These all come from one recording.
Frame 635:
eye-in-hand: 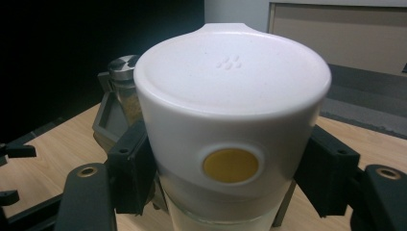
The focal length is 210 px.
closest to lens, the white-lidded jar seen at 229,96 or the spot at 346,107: the white-lidded jar seen at 229,96
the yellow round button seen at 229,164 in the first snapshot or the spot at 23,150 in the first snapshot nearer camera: the yellow round button seen at 229,164 in the first snapshot
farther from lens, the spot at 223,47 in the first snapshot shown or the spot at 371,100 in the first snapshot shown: the spot at 371,100 in the first snapshot shown
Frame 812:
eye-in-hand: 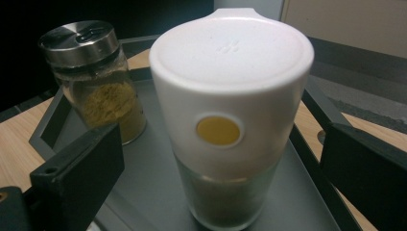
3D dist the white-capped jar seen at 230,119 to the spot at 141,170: 13.7 centimeters
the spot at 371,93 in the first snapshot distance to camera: 159.1 centimeters
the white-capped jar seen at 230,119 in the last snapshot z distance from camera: 7.8 centimeters
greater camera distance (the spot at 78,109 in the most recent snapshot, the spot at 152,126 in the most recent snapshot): the spot at 152,126 in the most recent snapshot
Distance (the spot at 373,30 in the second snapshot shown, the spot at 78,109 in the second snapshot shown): 136.6 centimeters
